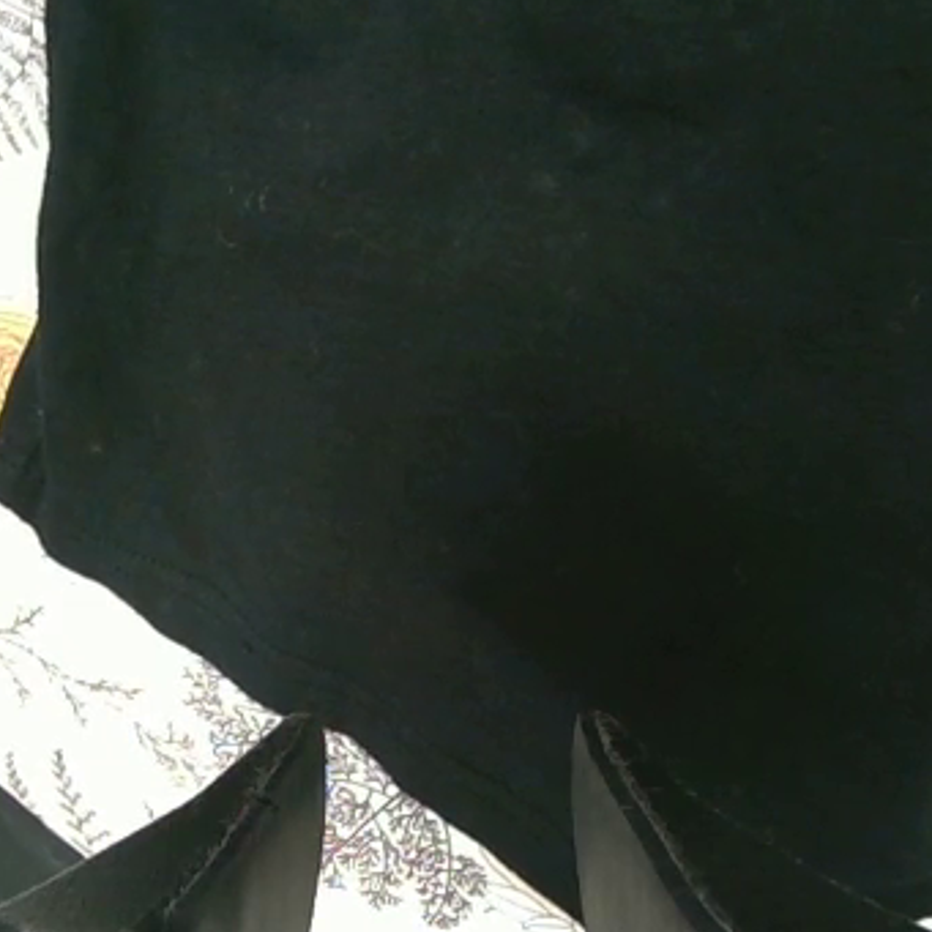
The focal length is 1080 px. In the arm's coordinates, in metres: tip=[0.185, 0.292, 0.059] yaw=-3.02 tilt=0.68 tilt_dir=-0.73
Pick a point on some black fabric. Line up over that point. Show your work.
Black fabric: at (649, 329)
Going straight down, the gripper lands at: (552, 646)
Gap right in the image ≈ 0.016 m
Gap up in the image ≈ 0.054 m
Image right, in the arm's axes = (cos(yaw), sin(yaw)) = (cos(-3.02), sin(-3.02)) = (-0.993, -0.121)
Image up, in the arm's axes = (-sin(yaw), cos(yaw)) = (0.121, -0.993)
Move = gap right * image right + gap up * image up = 0.016 * (-0.993, -0.121) + 0.054 * (0.121, -0.993) = (-0.009, -0.056) m
Target = tip + move = (0.185, 0.292) + (-0.009, -0.056) = (0.176, 0.236) m
Distance to move = sqrt((-0.009)^2 + (-0.056)^2) = 0.057 m
Lined up to begin with (within 0.02 m)? 0.057 >= 0.02, so no
